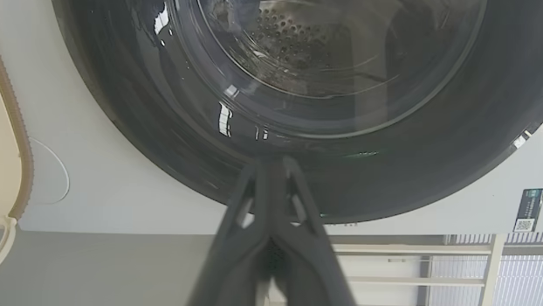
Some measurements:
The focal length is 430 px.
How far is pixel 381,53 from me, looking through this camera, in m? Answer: about 0.426 m
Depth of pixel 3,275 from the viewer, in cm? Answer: about 61.3 cm
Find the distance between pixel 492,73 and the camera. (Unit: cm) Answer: about 38.4 cm
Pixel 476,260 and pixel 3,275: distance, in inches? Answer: about 66.5 in
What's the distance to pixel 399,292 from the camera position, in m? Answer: about 1.954 m
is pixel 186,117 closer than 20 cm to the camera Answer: no
